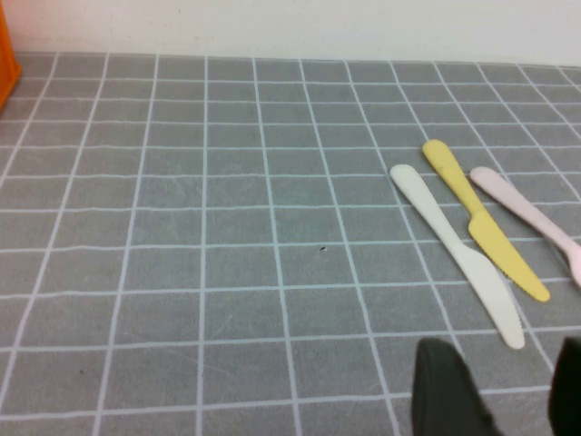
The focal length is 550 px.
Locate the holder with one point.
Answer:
(7,46)

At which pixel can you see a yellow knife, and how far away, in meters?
(481, 232), 0.383 meters

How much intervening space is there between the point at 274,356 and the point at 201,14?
14.27 inches

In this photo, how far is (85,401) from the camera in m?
0.27

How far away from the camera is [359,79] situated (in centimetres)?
54.5

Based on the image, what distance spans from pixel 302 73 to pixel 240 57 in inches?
2.65

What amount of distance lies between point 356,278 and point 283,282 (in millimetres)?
46

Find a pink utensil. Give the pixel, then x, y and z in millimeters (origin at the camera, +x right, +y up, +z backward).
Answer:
(531, 213), at (173, 12, -396)

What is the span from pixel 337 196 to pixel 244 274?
10.5cm

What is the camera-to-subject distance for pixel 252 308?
1.056 feet

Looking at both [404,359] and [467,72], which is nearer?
[404,359]

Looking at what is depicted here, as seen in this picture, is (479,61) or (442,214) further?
(479,61)

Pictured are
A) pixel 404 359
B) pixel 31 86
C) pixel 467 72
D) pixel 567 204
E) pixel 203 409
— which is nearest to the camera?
pixel 203 409

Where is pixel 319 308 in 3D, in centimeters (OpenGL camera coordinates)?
(1.8, -4.6, -32.6)

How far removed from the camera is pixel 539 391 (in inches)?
11.66

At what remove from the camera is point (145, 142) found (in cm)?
43.8

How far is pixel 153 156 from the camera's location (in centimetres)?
42.4

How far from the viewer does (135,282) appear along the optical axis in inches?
12.94

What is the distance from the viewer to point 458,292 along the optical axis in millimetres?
344

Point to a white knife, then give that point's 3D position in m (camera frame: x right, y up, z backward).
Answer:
[458, 255], at (0.112, -0.017, -0.364)

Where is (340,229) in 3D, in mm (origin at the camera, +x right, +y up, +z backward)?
(36, 1, -379)
